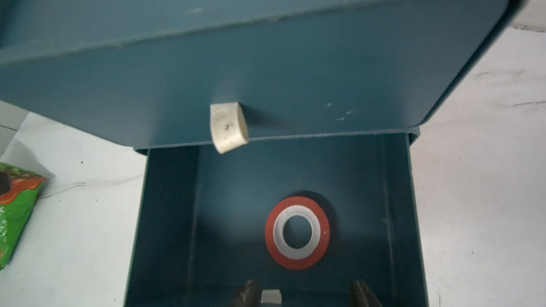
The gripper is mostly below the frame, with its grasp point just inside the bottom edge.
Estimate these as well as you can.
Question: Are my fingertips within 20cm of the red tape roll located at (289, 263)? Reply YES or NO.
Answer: YES

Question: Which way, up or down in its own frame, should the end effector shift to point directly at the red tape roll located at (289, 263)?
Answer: down

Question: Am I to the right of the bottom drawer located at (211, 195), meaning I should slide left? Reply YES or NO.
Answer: YES

